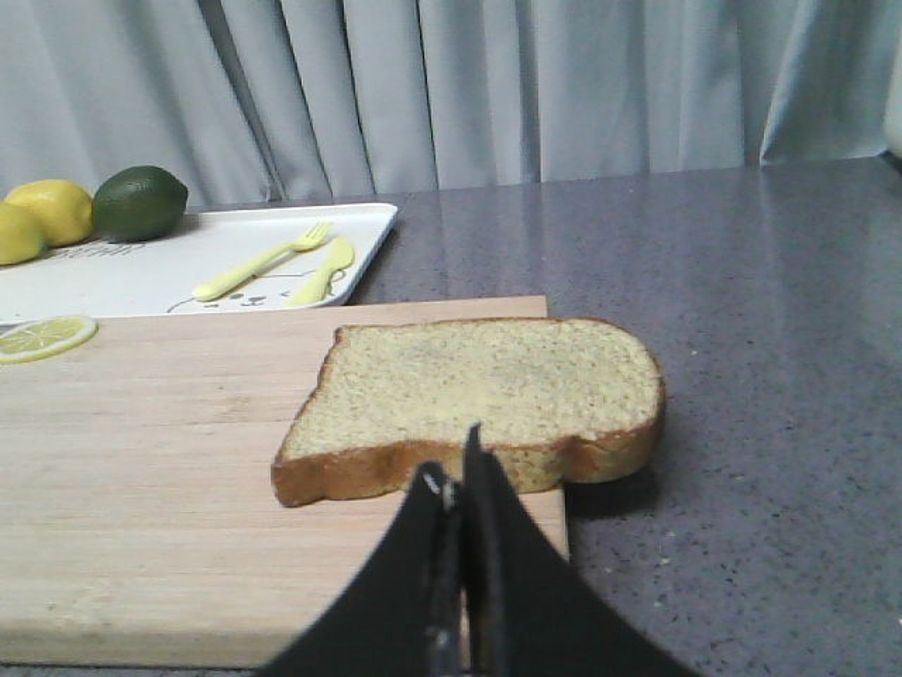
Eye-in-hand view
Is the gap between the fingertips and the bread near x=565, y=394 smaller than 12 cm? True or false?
False
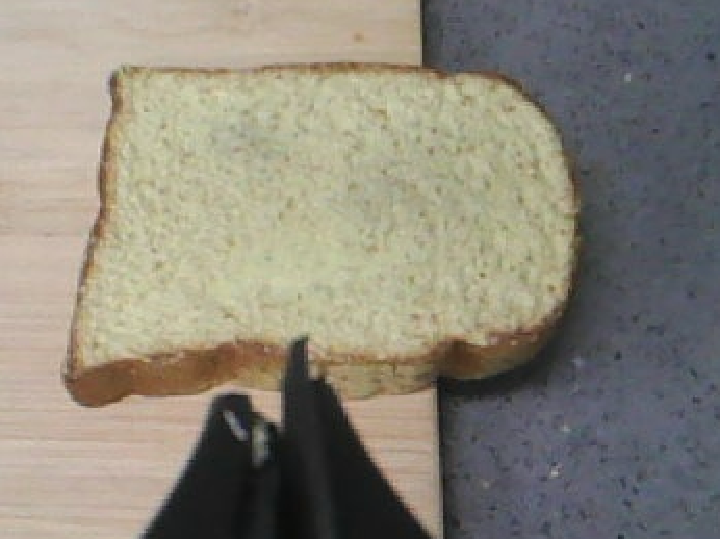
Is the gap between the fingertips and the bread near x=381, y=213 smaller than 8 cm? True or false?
False
